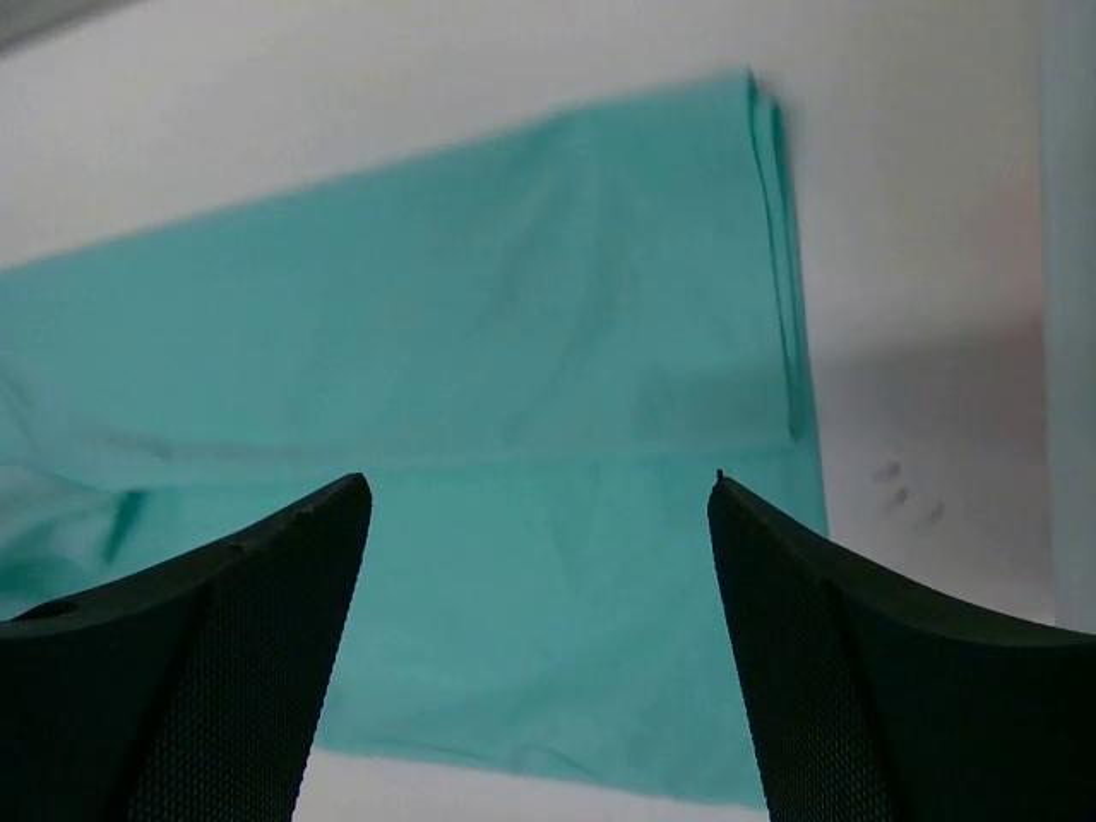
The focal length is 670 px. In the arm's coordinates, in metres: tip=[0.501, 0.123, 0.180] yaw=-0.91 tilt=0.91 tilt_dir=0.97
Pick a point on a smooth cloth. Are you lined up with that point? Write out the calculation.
Smooth cloth: at (531, 326)
Going straight down, the gripper lands at: (681, 445)
Offset right in the picture: about -0.069 m
Offset up in the picture: about 0.053 m
Picture right, in the arm's axes = (cos(yaw), sin(yaw)) = (cos(-0.91), sin(-0.91)) = (0.614, -0.790)
Picture up, in the arm's axes = (-sin(yaw), cos(yaw)) = (0.790, 0.614)
Move = offset right * picture right + offset up * picture up = -0.069 * (0.614, -0.790) + 0.053 * (0.790, 0.614) = (0.000, 0.087) m
New position = tip + move = (0.501, 0.123) + (0.000, 0.087) = (0.501, 0.210) m
Length of the move = sqrt(0.000^2 + 0.087^2) = 0.087 m
Lined up (within 0.02 m)? 0.087 >= 0.02, so no
